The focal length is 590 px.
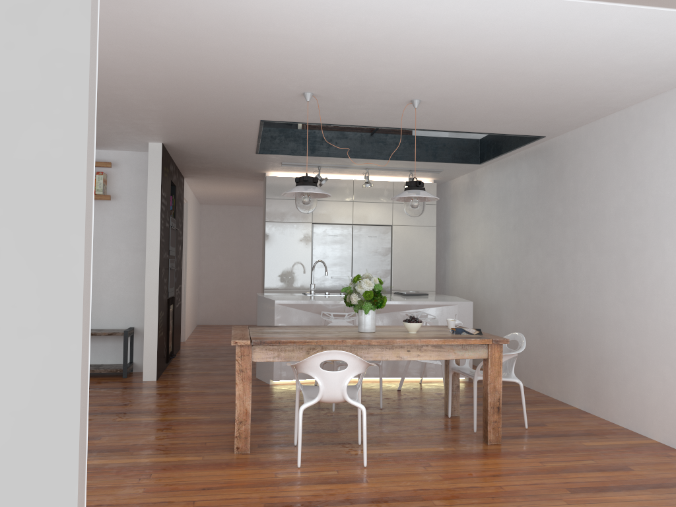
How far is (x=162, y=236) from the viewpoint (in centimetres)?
635

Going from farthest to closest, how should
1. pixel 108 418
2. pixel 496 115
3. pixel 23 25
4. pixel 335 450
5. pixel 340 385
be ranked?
1. pixel 496 115
2. pixel 108 418
3. pixel 335 450
4. pixel 340 385
5. pixel 23 25

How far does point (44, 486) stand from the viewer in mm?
1820

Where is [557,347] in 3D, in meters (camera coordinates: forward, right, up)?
(5.54, 2.08, -0.89)

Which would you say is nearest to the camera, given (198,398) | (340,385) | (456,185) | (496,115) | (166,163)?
(340,385)

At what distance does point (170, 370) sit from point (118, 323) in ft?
2.61

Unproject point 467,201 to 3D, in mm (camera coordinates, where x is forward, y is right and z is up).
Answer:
(7811, 1731, 700)

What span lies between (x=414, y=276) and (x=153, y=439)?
4852 mm

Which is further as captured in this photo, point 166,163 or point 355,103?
point 166,163

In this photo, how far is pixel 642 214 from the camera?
4.41 metres

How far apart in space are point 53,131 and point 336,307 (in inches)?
175

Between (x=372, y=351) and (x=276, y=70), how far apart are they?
6.49 ft

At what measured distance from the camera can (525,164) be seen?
6.23 m

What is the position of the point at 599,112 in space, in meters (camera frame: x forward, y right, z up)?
(4.76, 2.12, 1.15)

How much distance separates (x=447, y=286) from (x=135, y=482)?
5.96m

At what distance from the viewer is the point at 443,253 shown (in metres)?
8.70

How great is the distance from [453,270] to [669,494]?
5183 millimetres

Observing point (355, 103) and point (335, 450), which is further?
point (355, 103)

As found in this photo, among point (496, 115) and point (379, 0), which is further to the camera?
point (496, 115)

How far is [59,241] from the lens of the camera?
1.84m

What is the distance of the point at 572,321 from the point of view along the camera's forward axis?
17.4 feet

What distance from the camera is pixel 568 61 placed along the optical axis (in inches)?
143

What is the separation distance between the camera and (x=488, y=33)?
3212 mm
